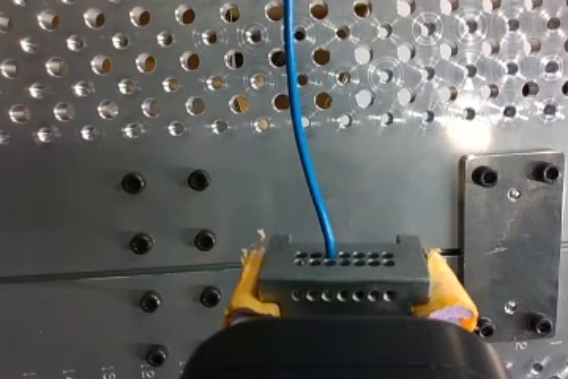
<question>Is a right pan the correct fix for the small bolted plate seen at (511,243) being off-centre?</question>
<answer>Yes</answer>
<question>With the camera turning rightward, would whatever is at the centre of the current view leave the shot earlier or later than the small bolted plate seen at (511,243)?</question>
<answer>Earlier</answer>
